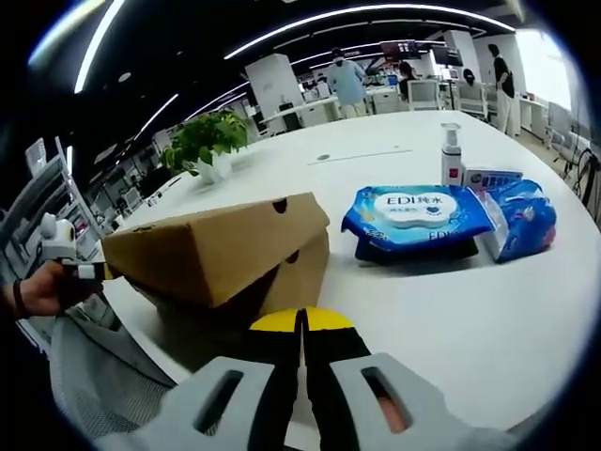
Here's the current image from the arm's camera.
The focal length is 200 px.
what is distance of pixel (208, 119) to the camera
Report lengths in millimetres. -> About 596 millimetres.
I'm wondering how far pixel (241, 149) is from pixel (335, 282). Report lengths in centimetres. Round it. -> Roughly 116 centimetres in a straight line.
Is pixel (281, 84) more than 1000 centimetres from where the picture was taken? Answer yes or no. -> No
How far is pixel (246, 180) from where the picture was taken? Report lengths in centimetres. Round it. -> Approximately 61 centimetres.
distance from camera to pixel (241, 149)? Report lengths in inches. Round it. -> The depth is 46 inches.
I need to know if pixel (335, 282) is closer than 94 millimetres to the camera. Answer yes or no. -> No
